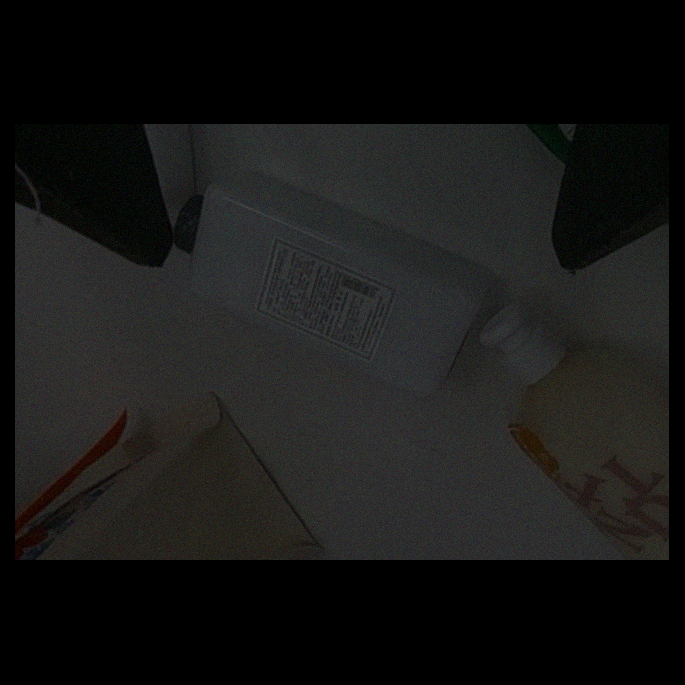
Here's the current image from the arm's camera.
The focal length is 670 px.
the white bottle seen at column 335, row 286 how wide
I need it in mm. 79 mm
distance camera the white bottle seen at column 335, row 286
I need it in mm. 367 mm
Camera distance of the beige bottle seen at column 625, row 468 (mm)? 324 mm
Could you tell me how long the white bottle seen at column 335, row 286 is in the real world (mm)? 162 mm
